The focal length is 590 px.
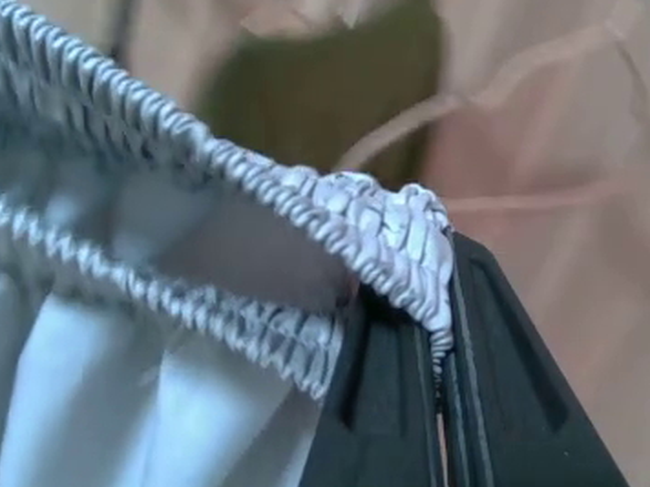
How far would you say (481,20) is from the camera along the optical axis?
60.8 centimetres

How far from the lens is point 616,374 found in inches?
25.93

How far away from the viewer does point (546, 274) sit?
65.8 centimetres

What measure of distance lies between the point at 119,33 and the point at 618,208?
0.652 meters

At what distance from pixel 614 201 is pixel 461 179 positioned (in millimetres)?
169

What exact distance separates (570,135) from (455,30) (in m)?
0.164

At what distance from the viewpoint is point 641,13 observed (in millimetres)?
540

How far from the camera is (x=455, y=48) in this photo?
62.9cm

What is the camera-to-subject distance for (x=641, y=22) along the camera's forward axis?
54.1cm

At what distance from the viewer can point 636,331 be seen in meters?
0.632

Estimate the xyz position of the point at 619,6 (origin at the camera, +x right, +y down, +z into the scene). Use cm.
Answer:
(28.1, -22.7, 54.6)

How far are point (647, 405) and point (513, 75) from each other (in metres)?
0.412

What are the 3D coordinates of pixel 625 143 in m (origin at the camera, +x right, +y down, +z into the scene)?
(0.308, -0.103, 0.581)

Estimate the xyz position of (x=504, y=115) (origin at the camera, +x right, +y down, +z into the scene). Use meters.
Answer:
(0.194, -0.137, 0.626)

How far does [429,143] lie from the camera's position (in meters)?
0.677

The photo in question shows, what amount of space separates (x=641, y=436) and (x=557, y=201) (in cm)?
31.1

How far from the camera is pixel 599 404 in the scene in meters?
0.678
